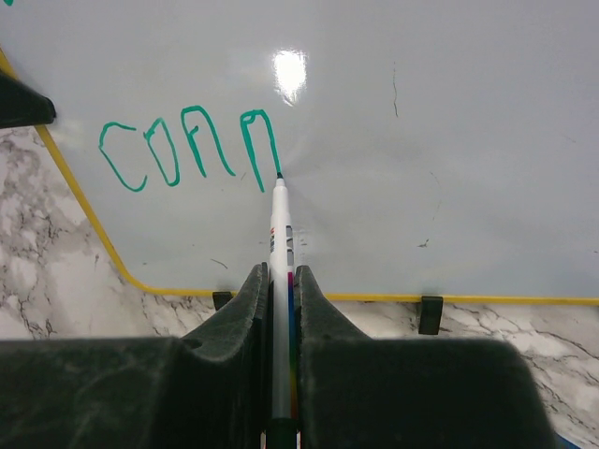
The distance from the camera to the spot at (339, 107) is 174 millimetres.
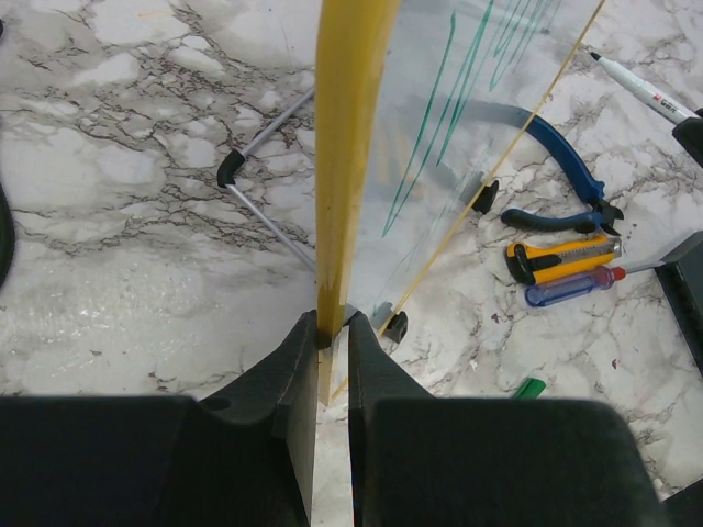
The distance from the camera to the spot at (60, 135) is 256 millimetres.
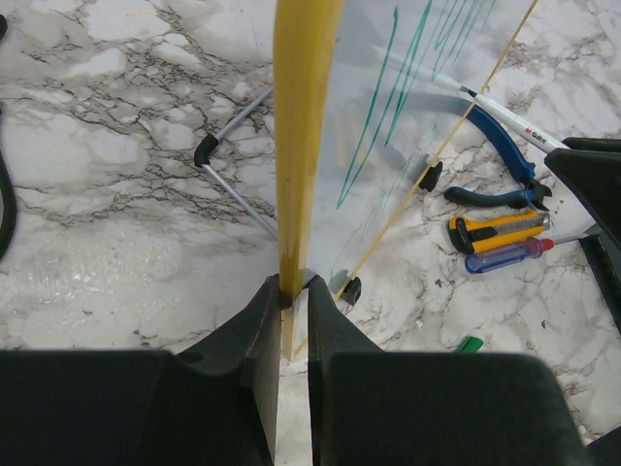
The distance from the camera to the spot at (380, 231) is 357 millimetres.
